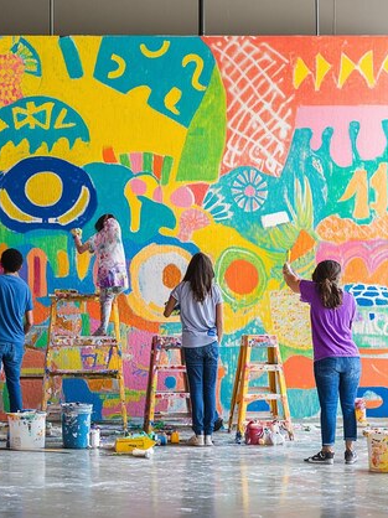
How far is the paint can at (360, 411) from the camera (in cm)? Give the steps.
Edges: (360, 397), (361, 425)
Real size ≈ 28.2 cm
Size in the image = √((361 - 360)² + (425 - 397)²) = 28 px
Focal length ≈ 1070 px
Distance = focal length × real size / size in the image = 1070 × 28.2 / 28 = 1077.6 cm
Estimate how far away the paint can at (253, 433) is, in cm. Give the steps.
Edges: (253, 421), (253, 445)
Real size ≈ 21.2 cm
Size in the image = 445 - 421 = 24 px
Distance = focal length × real size / size in the image = 1070 × 21.2 / 24 = 945.2 cm
